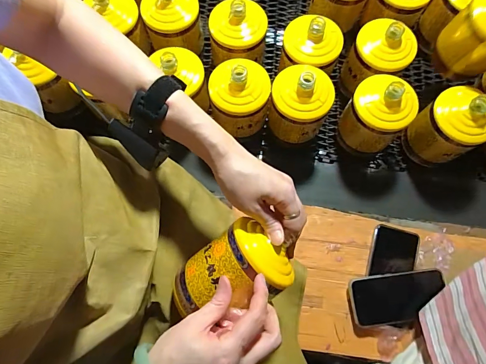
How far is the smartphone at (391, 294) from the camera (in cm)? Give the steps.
Edge pixels: (349, 297), (445, 285)
Physical size across the line of sight ≈ 16.0 cm
Apparent size = √((445 - 349)² + (297 - 285)²) = 97 px
Focal length ≈ 330 px
Depth = focal length · physical size / apparent size = 330 · 16.0 / 97 = 54.4 cm
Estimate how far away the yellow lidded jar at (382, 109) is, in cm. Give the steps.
Edge pixels: (406, 81), (342, 146)
Physical size across the line of sight ≈ 15.3 cm
Apparent size = √((406 - 342)² + (146 - 81)²) = 91 px
Depth = focal length · physical size / apparent size = 330 · 15.3 / 91 = 55.5 cm
